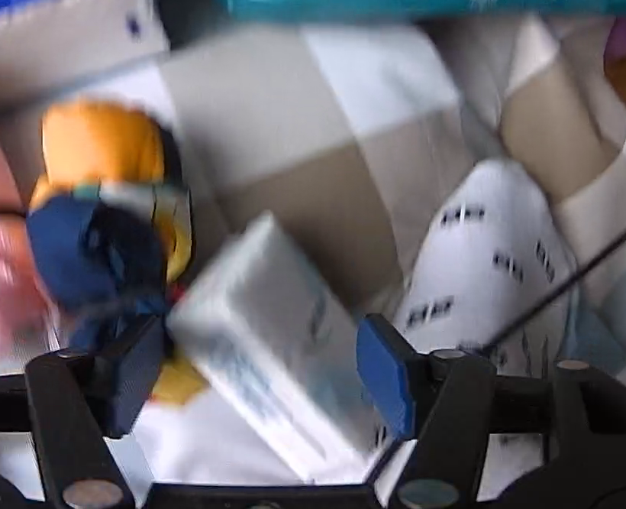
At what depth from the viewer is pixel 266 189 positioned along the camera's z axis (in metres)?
0.213

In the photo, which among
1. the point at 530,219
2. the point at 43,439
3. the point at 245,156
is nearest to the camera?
the point at 43,439

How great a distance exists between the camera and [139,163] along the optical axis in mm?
167

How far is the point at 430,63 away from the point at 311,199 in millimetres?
89

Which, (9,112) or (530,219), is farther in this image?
(530,219)

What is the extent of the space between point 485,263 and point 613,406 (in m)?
0.133

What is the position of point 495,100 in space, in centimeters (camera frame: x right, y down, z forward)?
(9.1, -7.3, 26.3)

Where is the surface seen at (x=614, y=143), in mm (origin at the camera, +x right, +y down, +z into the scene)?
(158, -53, 263)

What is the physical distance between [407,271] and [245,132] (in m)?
0.085

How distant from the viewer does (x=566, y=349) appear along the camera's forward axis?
23.6cm

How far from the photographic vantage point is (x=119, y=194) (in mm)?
160

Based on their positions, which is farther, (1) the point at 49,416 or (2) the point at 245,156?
(2) the point at 245,156

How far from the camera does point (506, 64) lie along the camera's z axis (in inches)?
9.87

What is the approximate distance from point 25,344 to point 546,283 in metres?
0.202

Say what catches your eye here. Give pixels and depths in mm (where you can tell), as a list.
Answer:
- checked cloth [335, 124]: 224 mm
- white tissue pack [274, 331]

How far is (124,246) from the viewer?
0.155m

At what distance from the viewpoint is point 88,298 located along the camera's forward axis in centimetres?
15.4

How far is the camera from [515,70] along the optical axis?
0.250 metres
